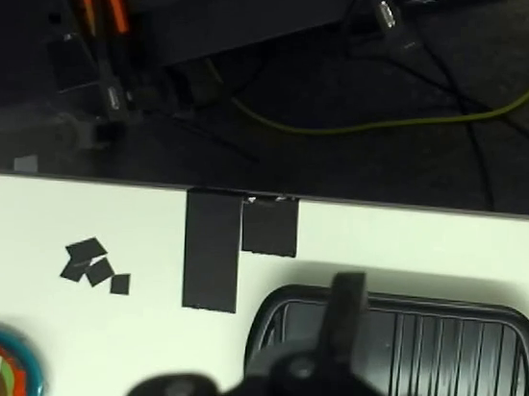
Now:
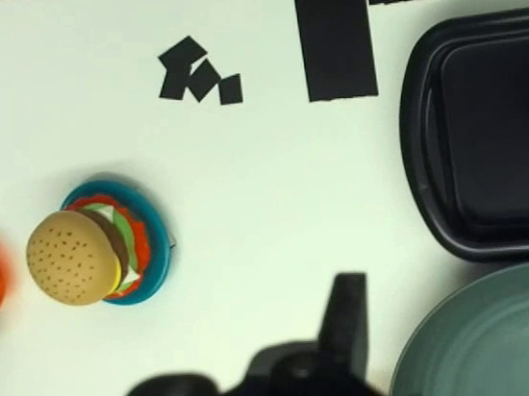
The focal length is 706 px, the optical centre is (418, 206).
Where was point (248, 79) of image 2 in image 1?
[136, 279]
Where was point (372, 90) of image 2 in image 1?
[231, 310]
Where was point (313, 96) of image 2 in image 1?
[185, 303]
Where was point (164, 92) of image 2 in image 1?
[65, 273]
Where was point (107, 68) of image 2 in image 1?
[19, 245]
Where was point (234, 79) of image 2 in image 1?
[125, 276]
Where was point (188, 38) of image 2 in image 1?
[93, 239]
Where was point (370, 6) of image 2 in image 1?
[241, 251]
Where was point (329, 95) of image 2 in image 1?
[197, 305]
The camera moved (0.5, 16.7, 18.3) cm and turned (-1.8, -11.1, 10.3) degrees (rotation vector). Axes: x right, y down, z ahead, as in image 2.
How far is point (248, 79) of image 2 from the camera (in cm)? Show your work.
Match in image 1: (136, 279)
Lens distortion: small
With the camera's turn undone = (136, 279) rotated by (1.8, 11.1, -10.3) degrees = (299, 288)
Shift in y = 288 − 79 = 209 px
Pixels from centre = 288 − 206 = 82 px
Depth = (focal length × move down − pixels from centre × move ahead) / shift = (706 × 16.7 − 82 × 18.3) / 209 = (11790.2 − 1500.6) / 209 = 10289.6 / 209 = 49.2 cm
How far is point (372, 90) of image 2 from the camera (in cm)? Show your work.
Match in image 1: (231, 310)
Lens distortion: small
With the camera's turn undone = (231, 310) rotated by (1.8, 11.1, -10.3) degrees = (390, 303)
Shift in y = 303 − 90 = 213 px
Pixels from centre = 303 − 206 = 97 px
Depth = (focal length × move down − pixels from centre × move ahead) / shift = (706 × 16.7 − 97 × 18.3) / 213 = (11790.2 − 1775.1) / 213 = 10015.1 / 213 = 47.0 cm
